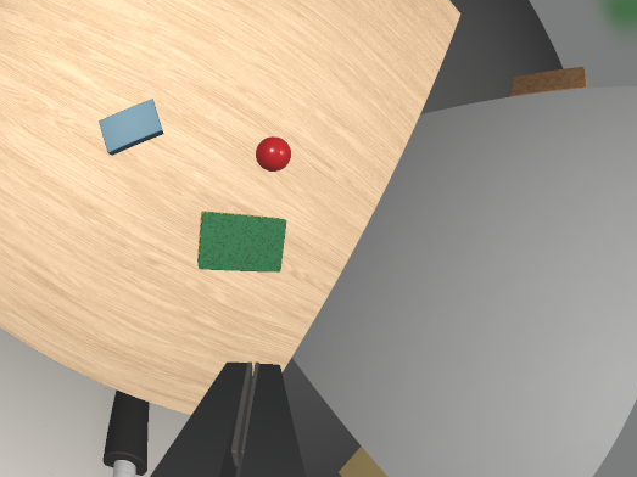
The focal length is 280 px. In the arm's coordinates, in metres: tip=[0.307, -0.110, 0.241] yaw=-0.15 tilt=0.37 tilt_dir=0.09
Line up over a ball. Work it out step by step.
Ball: pixel (273, 153)
Where the gripper would land: (201, 241)
Gap right in the picture ~ 0.087 m
Gap up in the picture ~ 0.110 m
Picture right, in the arm's axes = (cos(yaw), sin(yaw)) = (cos(-0.15), sin(-0.15)) = (0.989, -0.149)
Picture up, in the arm's axes = (-sin(yaw), cos(yaw)) = (0.149, 0.989)
Move = gap right * picture right + gap up * picture up = 0.087 * (0.989, -0.149) + 0.110 * (0.149, 0.989) = (0.102, 0.096) m
Target = tip + move = (0.307, -0.110) + (0.102, 0.096) = (0.409, -0.014) m
Distance to move = sqrt(0.102**2 + 0.096**2) = 0.140 m
Lined up already (within 0.02 m)? 0.140 >= 0.02, so no
